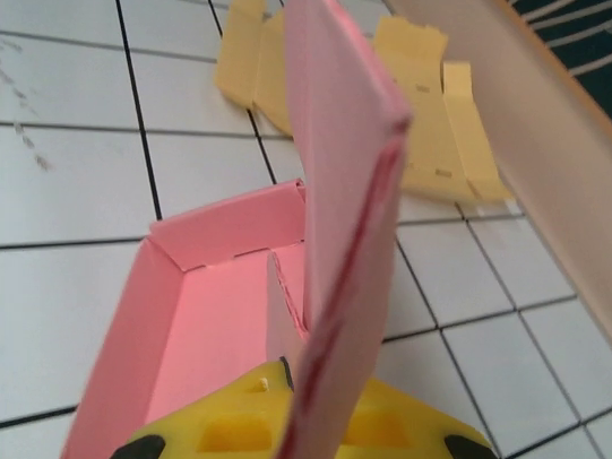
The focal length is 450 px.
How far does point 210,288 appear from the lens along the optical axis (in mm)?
261

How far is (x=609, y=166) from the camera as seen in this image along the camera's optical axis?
466 millimetres

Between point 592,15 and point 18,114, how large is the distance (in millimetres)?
553

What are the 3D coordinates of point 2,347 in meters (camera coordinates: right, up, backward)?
(-0.158, -0.062, -0.227)

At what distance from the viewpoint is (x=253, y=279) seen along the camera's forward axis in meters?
0.26

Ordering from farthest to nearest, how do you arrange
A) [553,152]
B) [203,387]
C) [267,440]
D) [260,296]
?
[553,152]
[260,296]
[203,387]
[267,440]

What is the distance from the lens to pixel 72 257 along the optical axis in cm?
26.9

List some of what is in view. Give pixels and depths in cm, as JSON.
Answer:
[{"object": "box tray", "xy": [204, 335], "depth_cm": 24.1}]

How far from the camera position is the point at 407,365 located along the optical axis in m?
0.33

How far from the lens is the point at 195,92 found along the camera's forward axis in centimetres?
39.7

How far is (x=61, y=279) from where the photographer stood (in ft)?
0.85

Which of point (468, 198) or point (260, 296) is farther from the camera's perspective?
point (468, 198)

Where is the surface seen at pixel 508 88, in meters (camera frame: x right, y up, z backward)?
(0.252, 0.175, -0.558)

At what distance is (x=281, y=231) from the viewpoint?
0.843ft

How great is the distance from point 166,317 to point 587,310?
0.43 meters

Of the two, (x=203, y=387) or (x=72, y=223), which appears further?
(x=72, y=223)

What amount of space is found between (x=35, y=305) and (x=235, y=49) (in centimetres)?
30.5

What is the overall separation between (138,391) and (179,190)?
0.514ft
